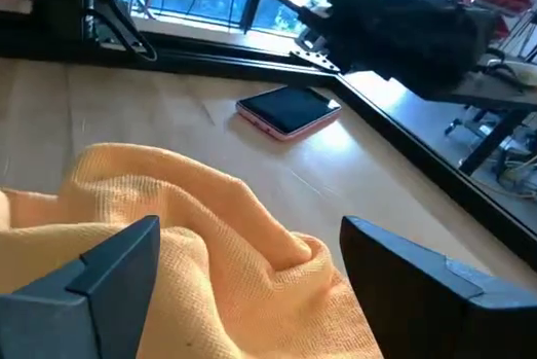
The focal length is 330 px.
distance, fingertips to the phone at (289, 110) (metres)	0.284
